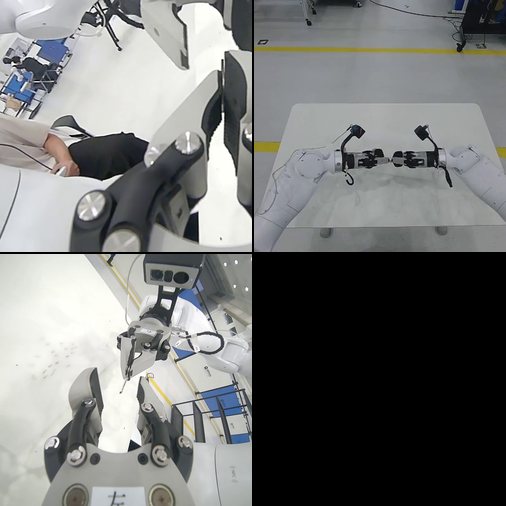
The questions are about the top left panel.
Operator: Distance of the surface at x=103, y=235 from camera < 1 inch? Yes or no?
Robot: No
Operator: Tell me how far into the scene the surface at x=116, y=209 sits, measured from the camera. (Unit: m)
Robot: 0.078 meters, roughly.
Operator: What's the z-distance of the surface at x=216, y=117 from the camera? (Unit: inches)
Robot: I'd say 4.3 inches.
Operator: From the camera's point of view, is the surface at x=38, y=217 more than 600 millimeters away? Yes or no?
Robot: No
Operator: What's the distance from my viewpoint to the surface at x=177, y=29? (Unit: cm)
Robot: 13.6 centimeters from the camera.
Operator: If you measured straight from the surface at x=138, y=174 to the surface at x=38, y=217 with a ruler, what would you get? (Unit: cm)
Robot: Roughly 36.4 centimeters in a straight line.
